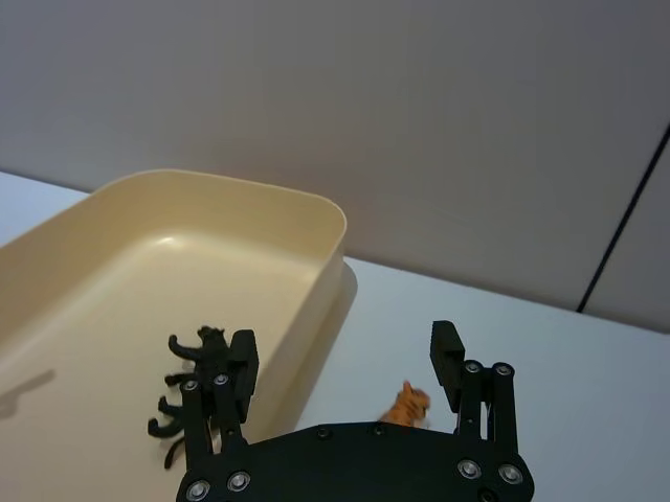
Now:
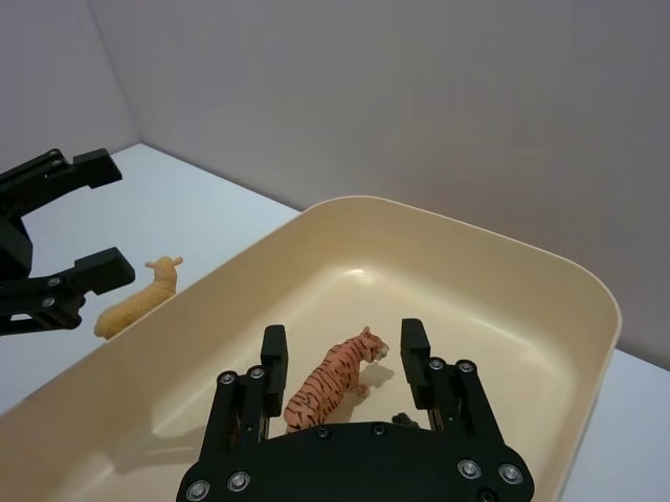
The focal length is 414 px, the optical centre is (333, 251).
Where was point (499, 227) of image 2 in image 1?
[275, 183]
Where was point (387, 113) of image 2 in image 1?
[170, 96]
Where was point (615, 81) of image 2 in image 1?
[315, 60]
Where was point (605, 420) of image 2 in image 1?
[358, 309]
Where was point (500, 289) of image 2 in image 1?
[281, 230]
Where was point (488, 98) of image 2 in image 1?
[241, 78]
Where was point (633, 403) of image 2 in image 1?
[377, 294]
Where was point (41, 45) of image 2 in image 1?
out of view
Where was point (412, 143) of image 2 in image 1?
[196, 121]
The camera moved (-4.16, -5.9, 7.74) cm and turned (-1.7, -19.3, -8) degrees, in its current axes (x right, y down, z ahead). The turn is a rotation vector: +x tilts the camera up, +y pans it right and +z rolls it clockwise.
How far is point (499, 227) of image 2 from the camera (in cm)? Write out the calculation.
Match in image 1: (275, 183)
Lens distortion: small
Corrected for the turn = (275, 183) rotated by (1.7, 19.3, 8) degrees = (427, 172)
Parallax in x = 427 - 499 = -72 px
Pixels from centre = 427 - 333 = 94 px
Depth = (focal length · move right - pixels from centre · move ahead) / parallax = (414 · (-4.16) - 94 · 7.74) / (-72) = (-1722.24 - 727.56) / (-72) = -2449.8 / (-72) = 34.0 cm
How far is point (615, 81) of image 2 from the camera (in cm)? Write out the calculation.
Match in image 1: (315, 60)
Lens distortion: small
Corrected for the turn = (315, 60) rotated by (1.7, 19.3, 8) degrees = (489, 43)
Parallax in x = 489 - 615 = -126 px
Pixels from centre = 489 - 333 = 156 px
Depth = (focal length · move right - pixels from centre · move ahead) / parallax = (414 · (-4.16) - 156 · 7.74) / (-126) = (-1722.24 - 1207.44) / (-126) = -2929.68 / (-126) = 23.3 cm
